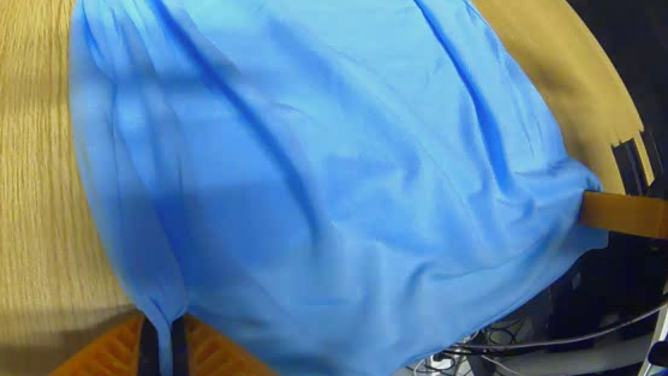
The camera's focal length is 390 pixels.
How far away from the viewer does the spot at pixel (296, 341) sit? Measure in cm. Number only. 14.9
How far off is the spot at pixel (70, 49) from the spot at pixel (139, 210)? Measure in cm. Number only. 11.2
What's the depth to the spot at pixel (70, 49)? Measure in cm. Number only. 15.4
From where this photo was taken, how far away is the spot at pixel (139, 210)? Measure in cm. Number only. 14.1
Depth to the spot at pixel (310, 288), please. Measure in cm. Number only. 15.9
